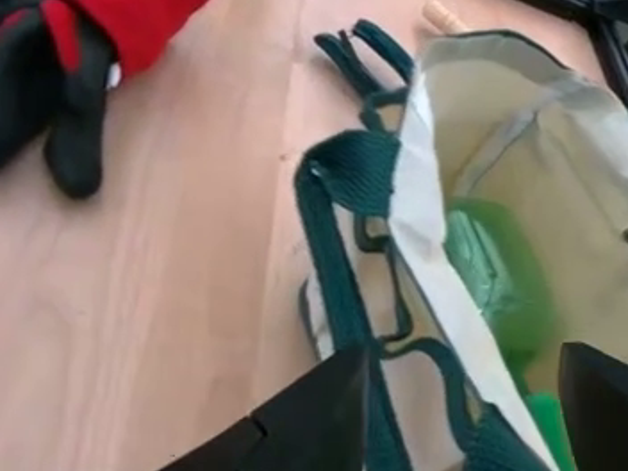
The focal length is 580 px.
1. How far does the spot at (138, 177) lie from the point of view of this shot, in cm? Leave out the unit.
31.2
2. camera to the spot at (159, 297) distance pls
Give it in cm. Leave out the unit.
27.6
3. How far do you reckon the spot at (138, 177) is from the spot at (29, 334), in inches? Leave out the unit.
3.8
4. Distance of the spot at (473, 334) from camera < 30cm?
Yes
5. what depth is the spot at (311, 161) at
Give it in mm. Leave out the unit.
180
